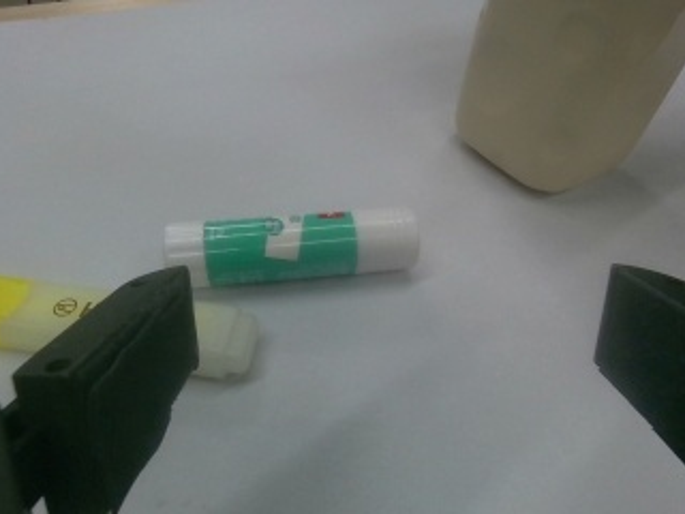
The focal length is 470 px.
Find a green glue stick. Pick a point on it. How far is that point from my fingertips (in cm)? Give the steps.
Where the fingertips would meet: pixel (390, 288), depth: about 11.4 cm
Green glue stick: pixel (266, 249), depth: about 17.3 cm
Ahead = object depth - fingertip depth = 17.3 - 11.4 = 5.9 cm
Right of the fingertips: about -4.1 cm
Down from the fingertips: about -1.0 cm
Straight-line distance = sqrt(ahead^2 + right^2 + down^2) = sqrt(5.9^2 + (-4.1)^2 + (-1.0)^2) = 7.3 cm
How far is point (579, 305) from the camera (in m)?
0.196
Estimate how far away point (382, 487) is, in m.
0.141
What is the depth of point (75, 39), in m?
0.326
